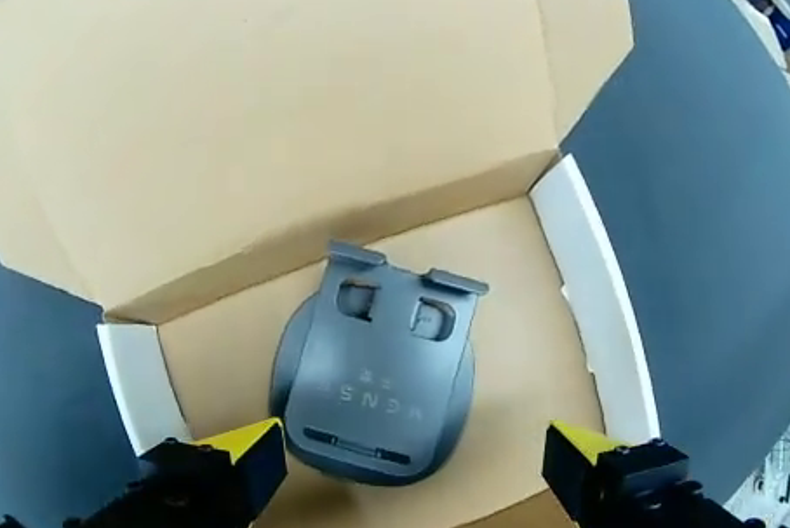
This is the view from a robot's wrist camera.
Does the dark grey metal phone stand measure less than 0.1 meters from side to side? yep
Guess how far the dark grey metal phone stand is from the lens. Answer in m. 0.125
